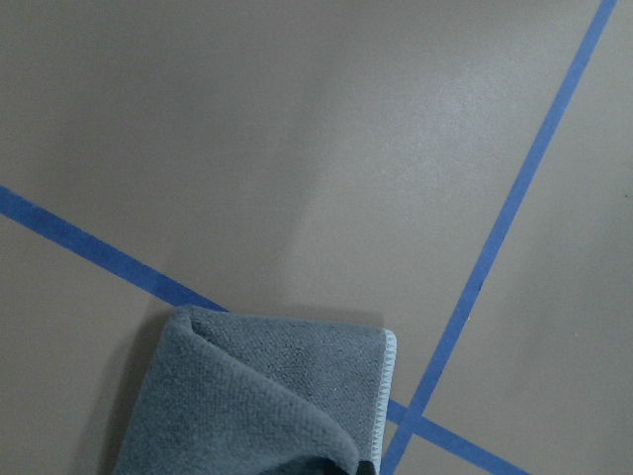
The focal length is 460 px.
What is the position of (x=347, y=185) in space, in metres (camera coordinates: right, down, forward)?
(0.016, -0.028, 0.239)

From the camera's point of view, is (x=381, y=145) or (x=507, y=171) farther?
(x=507, y=171)

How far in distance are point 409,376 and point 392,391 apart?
13 mm

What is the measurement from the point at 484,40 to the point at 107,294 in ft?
0.79

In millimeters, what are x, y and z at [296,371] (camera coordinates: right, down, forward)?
(-9, 61, 213)

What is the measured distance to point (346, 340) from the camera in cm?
22.4

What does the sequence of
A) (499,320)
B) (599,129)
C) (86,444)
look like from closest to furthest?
(86,444), (499,320), (599,129)

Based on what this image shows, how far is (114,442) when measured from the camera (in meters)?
0.21

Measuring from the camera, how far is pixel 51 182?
19.9 centimetres

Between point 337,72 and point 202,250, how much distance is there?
0.374ft

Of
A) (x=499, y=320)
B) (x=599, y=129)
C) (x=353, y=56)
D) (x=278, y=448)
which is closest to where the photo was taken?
(x=278, y=448)

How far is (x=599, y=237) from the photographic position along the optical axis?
0.29m

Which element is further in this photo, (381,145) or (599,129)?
(599,129)

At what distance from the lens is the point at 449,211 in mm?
256

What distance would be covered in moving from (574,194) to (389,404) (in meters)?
0.17

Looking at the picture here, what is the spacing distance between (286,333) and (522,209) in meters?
0.16

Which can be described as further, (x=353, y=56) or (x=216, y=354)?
(x=353, y=56)

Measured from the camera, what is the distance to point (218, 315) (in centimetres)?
20.9

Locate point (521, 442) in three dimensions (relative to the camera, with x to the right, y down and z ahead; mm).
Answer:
(121, 120, 271)

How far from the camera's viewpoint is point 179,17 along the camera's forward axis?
8.44 inches

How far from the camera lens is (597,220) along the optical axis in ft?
0.94

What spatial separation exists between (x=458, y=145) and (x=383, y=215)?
0.199 ft

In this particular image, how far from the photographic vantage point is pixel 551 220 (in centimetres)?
27.7
